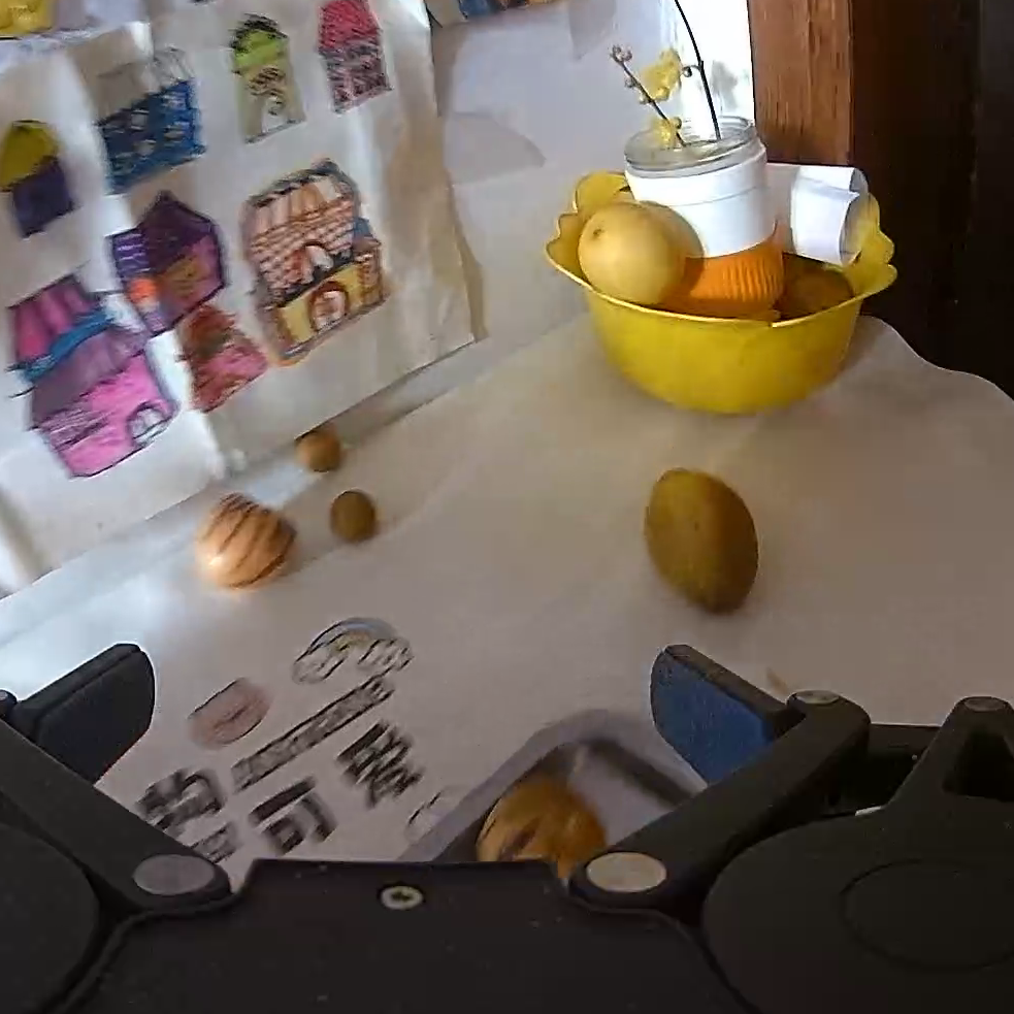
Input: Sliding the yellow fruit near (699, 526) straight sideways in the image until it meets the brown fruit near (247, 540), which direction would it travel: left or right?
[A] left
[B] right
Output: [A] left
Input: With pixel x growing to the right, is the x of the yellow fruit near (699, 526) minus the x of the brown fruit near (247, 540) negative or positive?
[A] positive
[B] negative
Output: [A] positive
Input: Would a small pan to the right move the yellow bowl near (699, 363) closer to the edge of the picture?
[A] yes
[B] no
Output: [B] no
